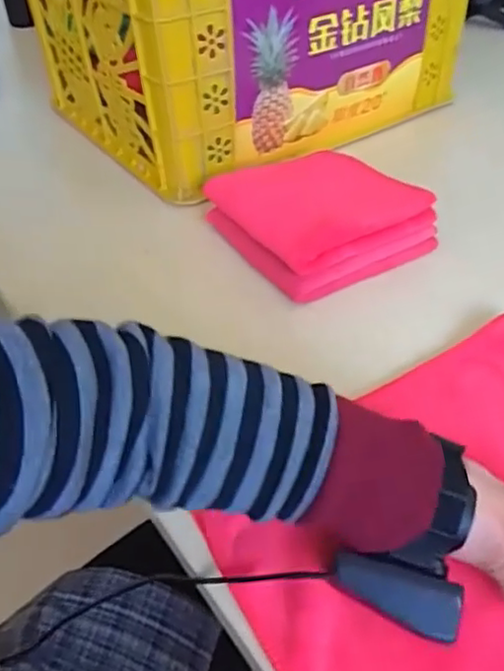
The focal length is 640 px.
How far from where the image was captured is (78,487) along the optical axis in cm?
29.9

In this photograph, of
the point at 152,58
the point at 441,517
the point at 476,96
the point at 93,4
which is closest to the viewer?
the point at 441,517

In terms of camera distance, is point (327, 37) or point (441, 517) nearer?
point (441, 517)

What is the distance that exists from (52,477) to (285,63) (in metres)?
0.558

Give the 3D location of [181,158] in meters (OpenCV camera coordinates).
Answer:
(-0.075, -0.191, 0.676)

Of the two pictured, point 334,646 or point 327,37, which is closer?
point 334,646

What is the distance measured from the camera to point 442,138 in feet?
4.266

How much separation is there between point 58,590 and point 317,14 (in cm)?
62.1

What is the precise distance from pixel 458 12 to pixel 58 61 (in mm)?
550

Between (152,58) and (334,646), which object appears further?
(152,58)

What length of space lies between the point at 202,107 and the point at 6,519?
0.494 m

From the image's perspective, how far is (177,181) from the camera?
2.287 ft

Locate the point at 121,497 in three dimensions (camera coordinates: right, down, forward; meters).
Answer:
(-0.065, 0.080, 0.330)

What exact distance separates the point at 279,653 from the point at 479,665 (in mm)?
103

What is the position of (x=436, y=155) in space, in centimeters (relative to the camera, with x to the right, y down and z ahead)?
(38.5, -37.8, 131.0)

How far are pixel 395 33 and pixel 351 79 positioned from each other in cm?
7.7

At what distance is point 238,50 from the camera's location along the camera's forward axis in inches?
25.79

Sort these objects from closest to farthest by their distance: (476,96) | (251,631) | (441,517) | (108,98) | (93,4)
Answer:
(441,517), (251,631), (93,4), (108,98), (476,96)

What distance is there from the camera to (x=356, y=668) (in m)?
0.343

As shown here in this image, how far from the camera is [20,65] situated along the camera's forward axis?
1.495 meters

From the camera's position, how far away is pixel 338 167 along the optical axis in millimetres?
672

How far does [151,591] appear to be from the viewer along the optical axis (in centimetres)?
54.0

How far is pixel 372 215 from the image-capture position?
0.589 meters
